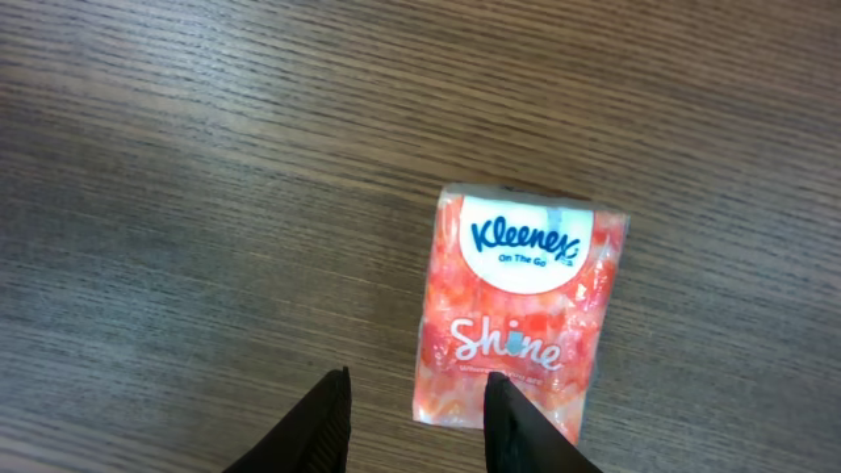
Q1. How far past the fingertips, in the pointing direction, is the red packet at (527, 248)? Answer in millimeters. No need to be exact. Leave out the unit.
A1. 32

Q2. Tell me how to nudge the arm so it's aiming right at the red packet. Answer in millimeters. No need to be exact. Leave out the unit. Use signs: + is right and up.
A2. (+30, +20)

